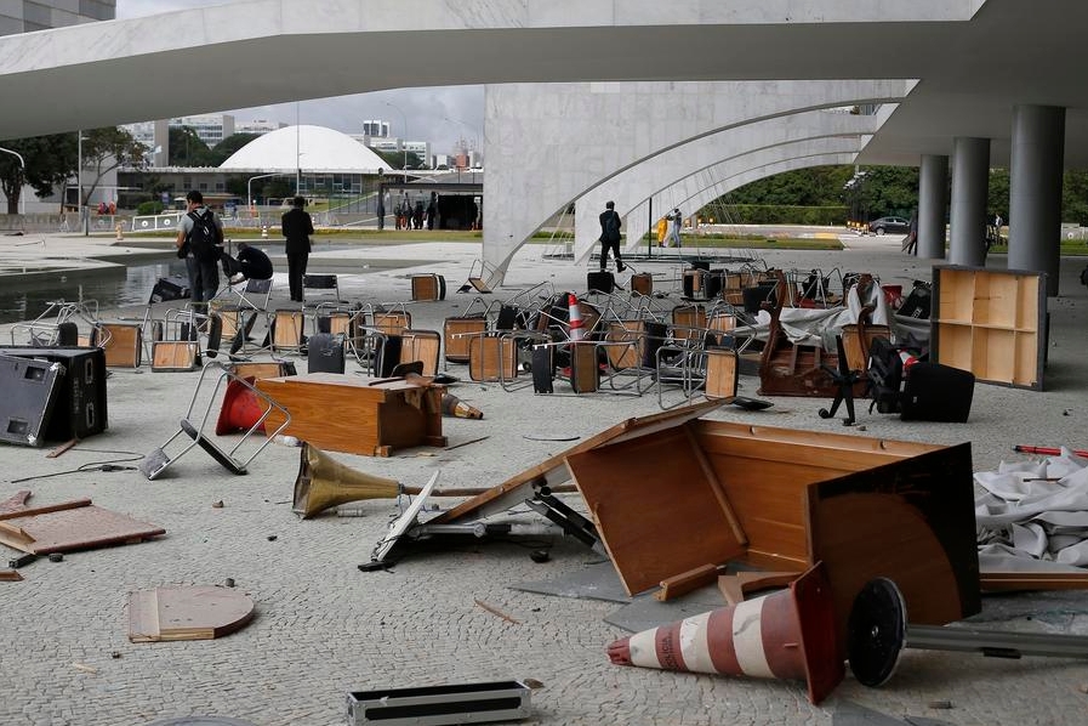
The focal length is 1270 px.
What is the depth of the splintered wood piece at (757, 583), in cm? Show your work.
Opposite edges: (719, 589), (800, 574)
Actual size ≈ 37.4 cm
Size in pixels = √((800 - 719)² + (589 - 574)²) = 82 px
Distance from the camera = focal length · actual size / size in pixels = 1270 · 37.4 / 82 = 579.2 cm
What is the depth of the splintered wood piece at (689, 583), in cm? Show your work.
Opposite edges: (655, 594), (723, 569)
Actual size ≈ 33.6 cm
Size in pixels = √((723 - 655)² + (594 - 569)²) = 72 px
Distance from the camera = focal length · actual size / size in pixels = 1270 · 33.6 / 72 = 592.7 cm
